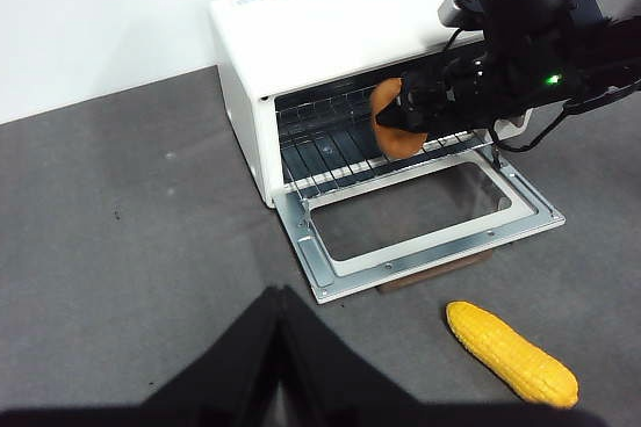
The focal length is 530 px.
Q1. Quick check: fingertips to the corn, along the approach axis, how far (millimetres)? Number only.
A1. 281

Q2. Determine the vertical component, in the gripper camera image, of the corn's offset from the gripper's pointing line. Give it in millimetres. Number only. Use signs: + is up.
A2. -247

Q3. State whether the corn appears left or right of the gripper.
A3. right

